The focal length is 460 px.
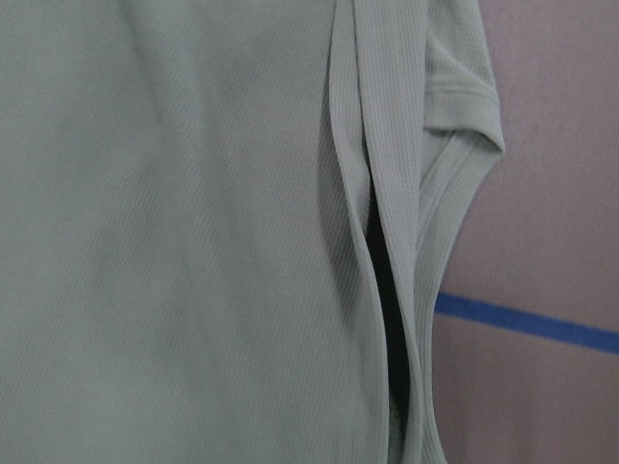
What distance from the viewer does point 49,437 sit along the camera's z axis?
7.85 inches

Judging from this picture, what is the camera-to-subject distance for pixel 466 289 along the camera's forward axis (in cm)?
21.1

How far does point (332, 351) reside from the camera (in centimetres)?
20.3

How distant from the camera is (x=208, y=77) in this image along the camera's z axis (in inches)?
9.06

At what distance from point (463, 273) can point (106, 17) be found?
8.76 inches

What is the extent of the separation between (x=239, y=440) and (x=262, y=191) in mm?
111

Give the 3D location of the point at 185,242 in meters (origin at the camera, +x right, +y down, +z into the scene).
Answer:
(-0.058, 0.005, 0.214)

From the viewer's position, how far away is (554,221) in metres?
0.219

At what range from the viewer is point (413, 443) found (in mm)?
193

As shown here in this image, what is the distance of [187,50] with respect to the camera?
0.232 metres

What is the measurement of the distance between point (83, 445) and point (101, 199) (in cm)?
11.0

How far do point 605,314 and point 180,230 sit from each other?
20.0 centimetres

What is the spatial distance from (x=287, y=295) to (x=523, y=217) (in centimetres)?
11.9

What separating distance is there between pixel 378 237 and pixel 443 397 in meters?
0.076

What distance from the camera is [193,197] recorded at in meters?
0.217

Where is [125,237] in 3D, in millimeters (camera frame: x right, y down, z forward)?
(-86, 3, 215)

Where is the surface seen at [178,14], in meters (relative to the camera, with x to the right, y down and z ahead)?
(-0.068, -0.113, 0.237)

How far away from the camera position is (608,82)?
0.770 ft

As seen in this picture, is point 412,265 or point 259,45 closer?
point 412,265

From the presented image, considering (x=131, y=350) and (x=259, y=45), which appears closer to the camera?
(x=131, y=350)
